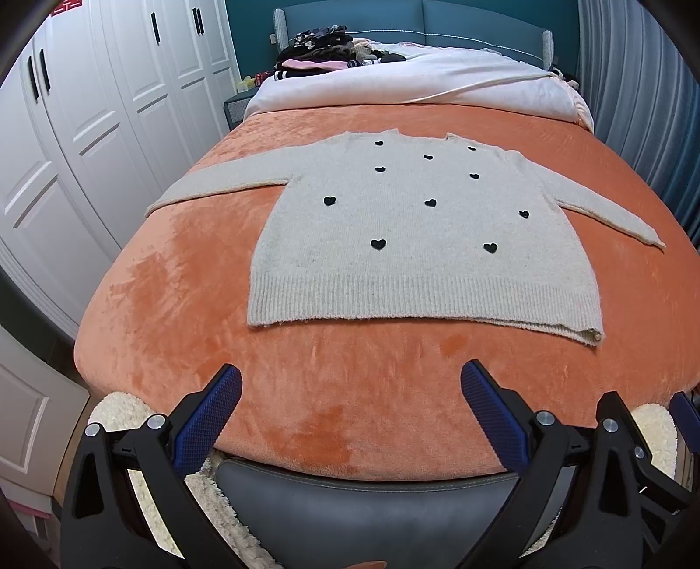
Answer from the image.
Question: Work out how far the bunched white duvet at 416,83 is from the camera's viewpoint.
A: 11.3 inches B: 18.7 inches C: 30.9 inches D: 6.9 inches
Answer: C

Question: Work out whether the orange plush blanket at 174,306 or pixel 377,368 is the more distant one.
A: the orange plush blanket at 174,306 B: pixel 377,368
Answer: A

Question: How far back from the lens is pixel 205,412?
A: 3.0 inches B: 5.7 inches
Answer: A

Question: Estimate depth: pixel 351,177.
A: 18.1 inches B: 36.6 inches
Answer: A

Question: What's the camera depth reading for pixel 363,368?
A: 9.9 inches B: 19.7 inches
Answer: A

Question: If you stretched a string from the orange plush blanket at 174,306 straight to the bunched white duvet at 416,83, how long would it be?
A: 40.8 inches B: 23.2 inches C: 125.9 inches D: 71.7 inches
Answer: A

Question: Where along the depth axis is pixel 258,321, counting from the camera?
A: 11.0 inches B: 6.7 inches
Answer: A

